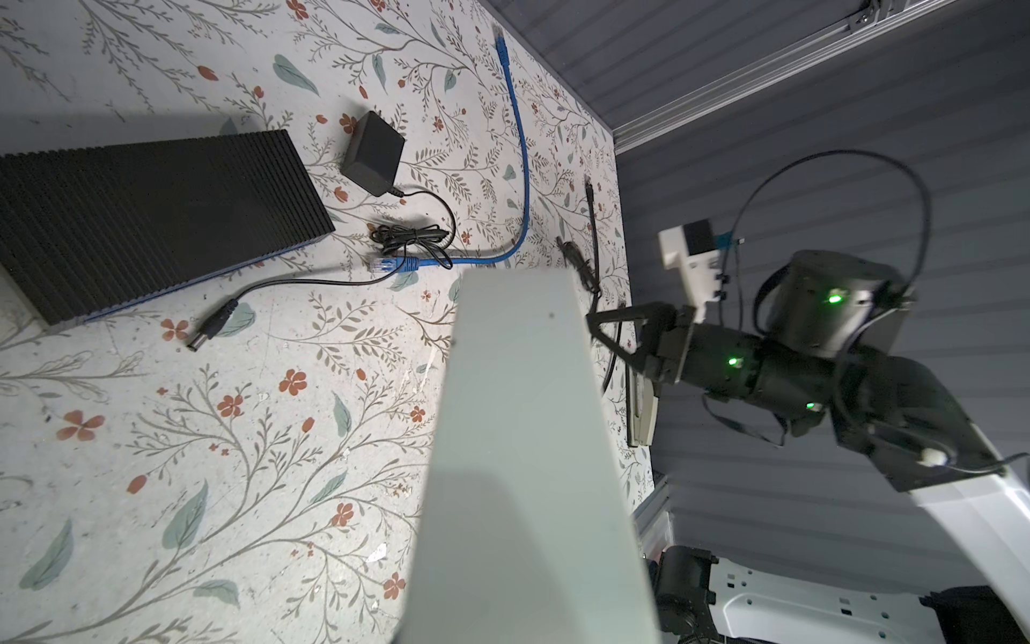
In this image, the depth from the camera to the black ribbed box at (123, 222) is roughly 6.8 inches.
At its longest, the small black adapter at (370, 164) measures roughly 2.1 inches.
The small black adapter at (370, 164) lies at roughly 11.2 inches from the camera.
